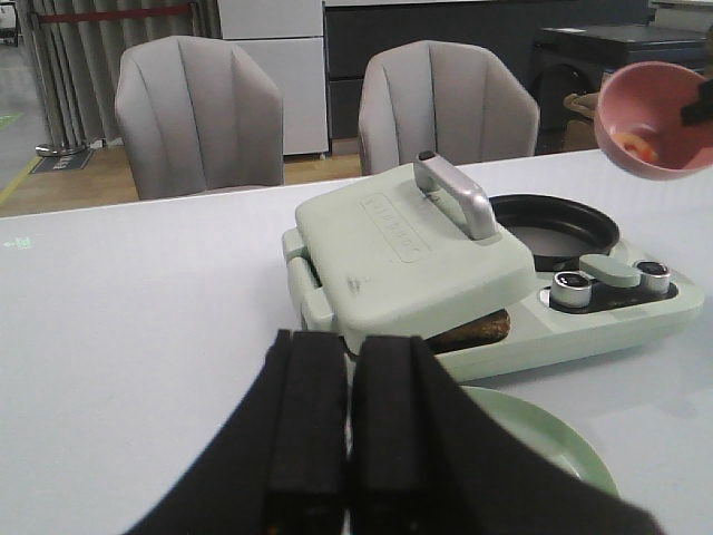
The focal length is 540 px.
I'd like the distance from the camera to the surface at (x=458, y=145).
[A] 603.1 inches [B] 127.9 inches [C] 277.7 inches [D] 58.9 inches
[D] 58.9 inches
I'm trying to figure out if the surface at (x=320, y=301) or the surface at (x=470, y=104) is closer to the camera. Which?
[A] the surface at (x=320, y=301) [B] the surface at (x=470, y=104)
[A] the surface at (x=320, y=301)
So how far away from us is the surface at (x=199, y=140) in this picture?
[A] 47.4 inches [B] 68.4 inches
[B] 68.4 inches
